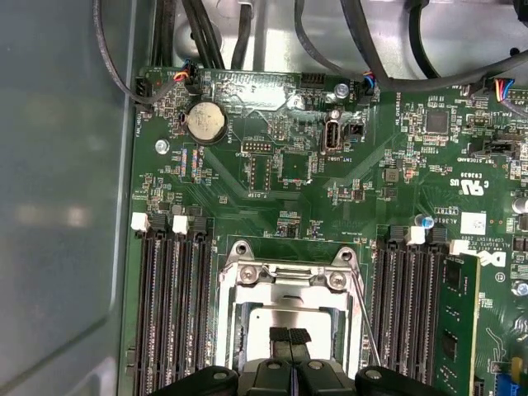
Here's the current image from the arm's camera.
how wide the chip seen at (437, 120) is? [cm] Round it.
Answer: 1 centimetre
